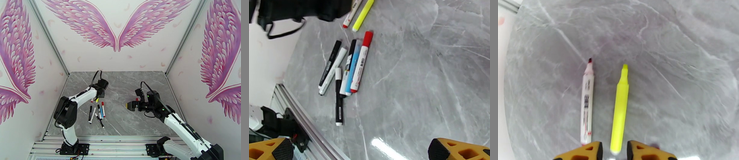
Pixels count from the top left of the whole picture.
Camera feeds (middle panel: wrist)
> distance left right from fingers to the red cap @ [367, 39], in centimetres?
1.6 centimetres to the right
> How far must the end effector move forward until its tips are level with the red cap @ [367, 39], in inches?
about 12.0 inches
